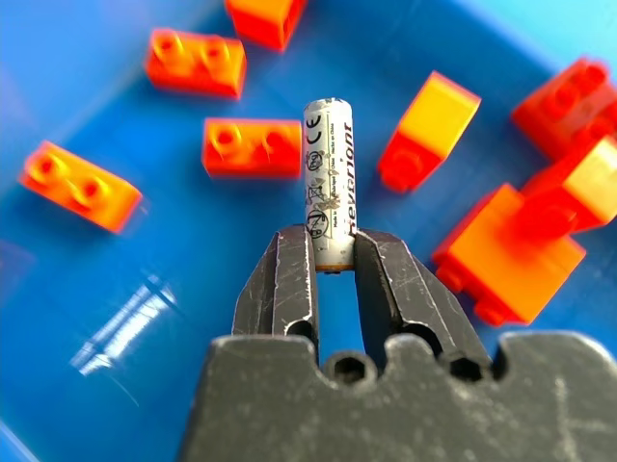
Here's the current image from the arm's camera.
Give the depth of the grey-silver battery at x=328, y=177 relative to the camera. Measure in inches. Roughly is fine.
4
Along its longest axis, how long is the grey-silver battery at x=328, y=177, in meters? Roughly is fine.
0.05
